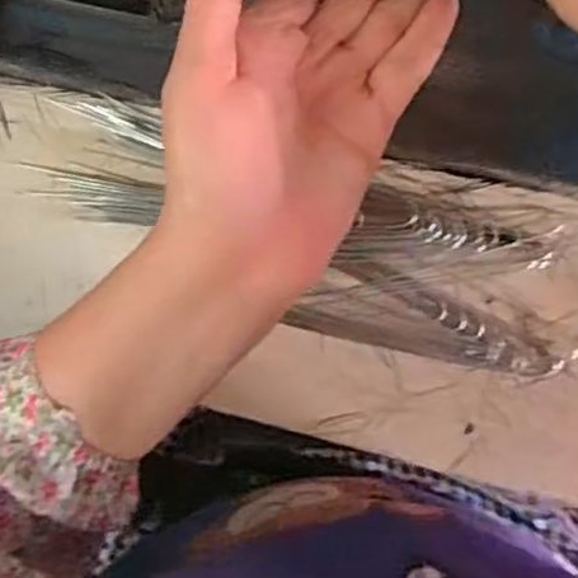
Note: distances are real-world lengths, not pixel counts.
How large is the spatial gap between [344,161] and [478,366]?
20.4 cm

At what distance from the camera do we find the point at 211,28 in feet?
0.767

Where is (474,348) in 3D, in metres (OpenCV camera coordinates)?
(0.098, 0.027, 0.445)

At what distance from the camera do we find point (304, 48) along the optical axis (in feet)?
0.920

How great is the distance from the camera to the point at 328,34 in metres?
0.283

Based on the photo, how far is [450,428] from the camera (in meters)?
0.445

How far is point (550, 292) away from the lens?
1.479 feet

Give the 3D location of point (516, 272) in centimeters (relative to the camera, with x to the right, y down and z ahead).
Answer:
(12.4, -1.5, 45.1)

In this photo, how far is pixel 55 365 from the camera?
0.281m

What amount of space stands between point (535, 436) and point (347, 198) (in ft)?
0.767

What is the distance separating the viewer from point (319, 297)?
0.438 meters

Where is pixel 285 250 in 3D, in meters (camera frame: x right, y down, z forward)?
(-0.003, -0.015, 0.264)

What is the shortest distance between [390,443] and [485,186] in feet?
0.506

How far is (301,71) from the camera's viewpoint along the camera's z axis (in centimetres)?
28.2

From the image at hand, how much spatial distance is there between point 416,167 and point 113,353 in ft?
0.777

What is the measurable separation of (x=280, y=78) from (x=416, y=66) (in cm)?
5.4

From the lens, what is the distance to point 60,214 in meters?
0.420
